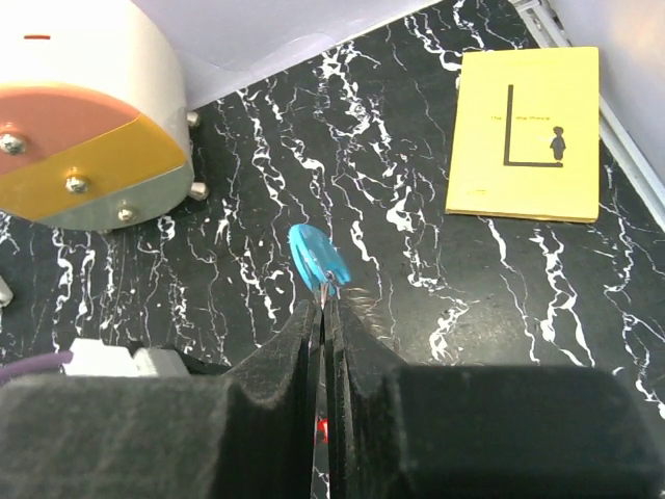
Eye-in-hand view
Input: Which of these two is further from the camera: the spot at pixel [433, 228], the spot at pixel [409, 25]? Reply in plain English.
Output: The spot at pixel [409, 25] lies farther out.
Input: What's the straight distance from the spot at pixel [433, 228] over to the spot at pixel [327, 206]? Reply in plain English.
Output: Somewhere around 13.1 centimeters.
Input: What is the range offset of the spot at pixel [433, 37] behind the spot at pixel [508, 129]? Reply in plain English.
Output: The spot at pixel [433, 37] sits 8.6 centimeters further back.
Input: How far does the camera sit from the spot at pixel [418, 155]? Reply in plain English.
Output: That's 49.6 centimeters.
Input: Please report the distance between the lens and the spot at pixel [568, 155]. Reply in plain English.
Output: I'd say 43.4 centimeters.
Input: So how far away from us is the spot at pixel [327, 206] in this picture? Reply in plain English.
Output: I'd estimate 50.6 centimeters.
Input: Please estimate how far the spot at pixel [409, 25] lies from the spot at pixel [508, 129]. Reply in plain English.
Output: Just about 22.4 centimeters.
